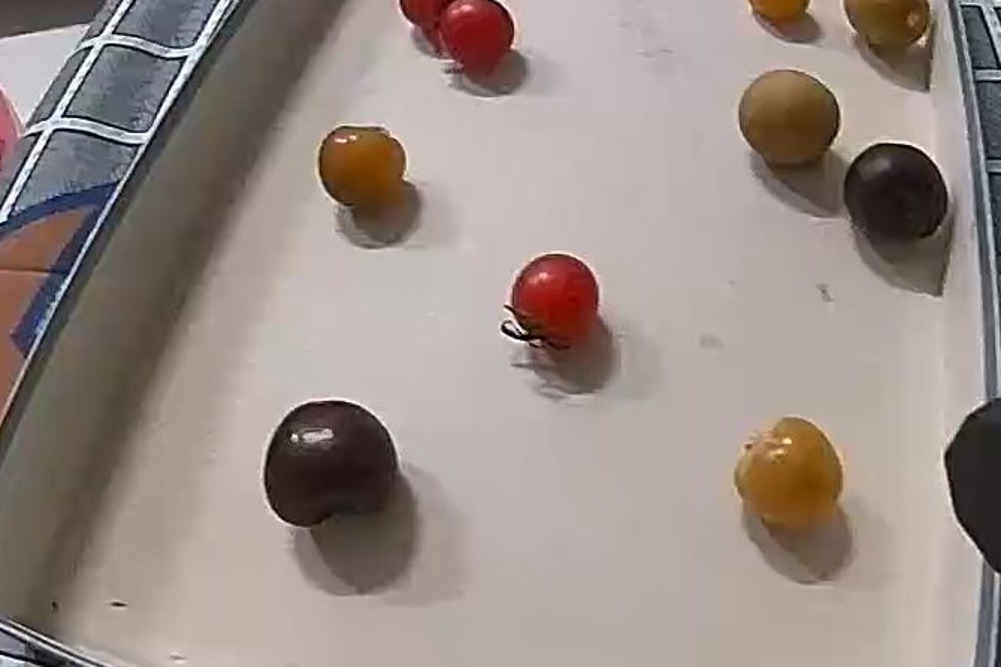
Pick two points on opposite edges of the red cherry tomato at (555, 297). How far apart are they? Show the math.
Real size: about 2.1 cm
Edges: (544, 343), (566, 254)
Size in the image = sqrt((566 - 544)^2 + (343 - 254)^2) = 92 px
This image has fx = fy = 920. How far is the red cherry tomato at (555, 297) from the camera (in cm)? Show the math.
Depth = focal length * real size / size in the image = 920 * 2.1 / 92 = 21.0 cm
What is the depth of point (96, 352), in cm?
21.4
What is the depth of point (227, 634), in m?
0.195
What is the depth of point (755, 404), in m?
0.204
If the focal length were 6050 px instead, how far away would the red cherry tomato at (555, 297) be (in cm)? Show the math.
Depth = focal length * real size / size in the image = 6050 * 2.1 / 92 = 138.1 cm
